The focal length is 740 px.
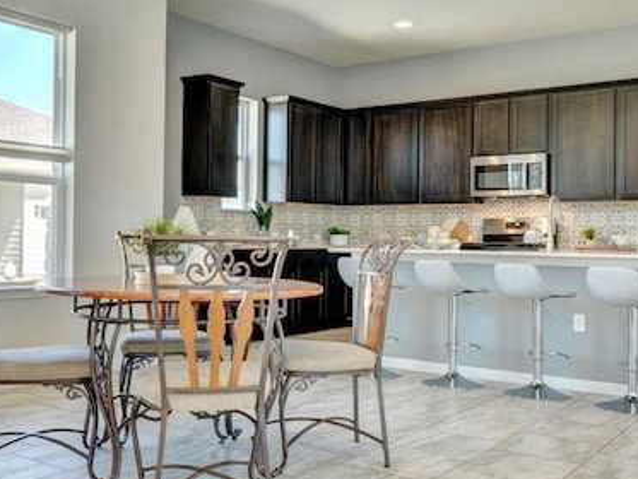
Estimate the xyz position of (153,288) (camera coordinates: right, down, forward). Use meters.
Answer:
(-0.56, 0.16, 2.44)

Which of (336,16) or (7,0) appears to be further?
(336,16)

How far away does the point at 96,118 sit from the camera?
5.22 metres

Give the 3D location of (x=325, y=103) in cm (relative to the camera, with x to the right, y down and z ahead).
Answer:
(8, -168, 916)

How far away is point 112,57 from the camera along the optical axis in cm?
533

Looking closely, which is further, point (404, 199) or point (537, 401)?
point (404, 199)

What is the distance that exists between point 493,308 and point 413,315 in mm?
640

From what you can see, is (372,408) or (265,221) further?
(265,221)

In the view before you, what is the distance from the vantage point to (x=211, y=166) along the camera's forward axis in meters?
6.76

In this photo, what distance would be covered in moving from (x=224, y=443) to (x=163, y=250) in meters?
1.02

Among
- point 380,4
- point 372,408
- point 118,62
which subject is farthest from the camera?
point 380,4

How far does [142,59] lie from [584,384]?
13.0 ft

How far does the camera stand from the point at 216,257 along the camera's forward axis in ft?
8.19

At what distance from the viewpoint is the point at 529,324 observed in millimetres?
5409

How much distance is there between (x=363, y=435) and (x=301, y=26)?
191 inches

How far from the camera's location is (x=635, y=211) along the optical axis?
24.5ft

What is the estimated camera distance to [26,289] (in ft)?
15.9

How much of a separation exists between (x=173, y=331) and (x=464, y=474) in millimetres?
1604

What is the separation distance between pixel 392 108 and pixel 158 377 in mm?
6436

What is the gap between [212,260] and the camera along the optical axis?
2.57m

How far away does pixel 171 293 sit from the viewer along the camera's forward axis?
8.30ft

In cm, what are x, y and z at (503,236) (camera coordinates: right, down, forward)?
(192, -3, 790)

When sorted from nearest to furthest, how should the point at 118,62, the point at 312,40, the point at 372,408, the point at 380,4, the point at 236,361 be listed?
the point at 236,361
the point at 372,408
the point at 118,62
the point at 380,4
the point at 312,40
